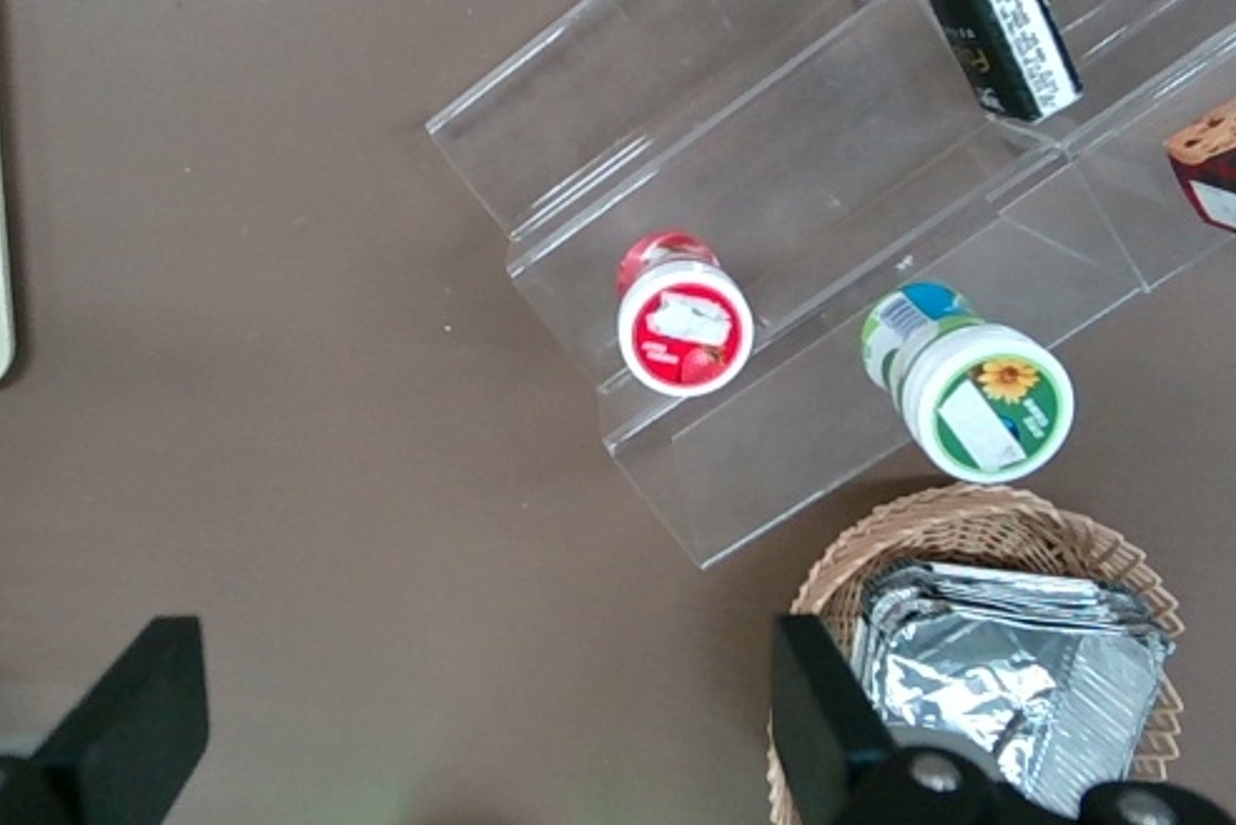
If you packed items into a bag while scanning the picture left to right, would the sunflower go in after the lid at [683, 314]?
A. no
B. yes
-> B.
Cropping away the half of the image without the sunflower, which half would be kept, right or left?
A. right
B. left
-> A.
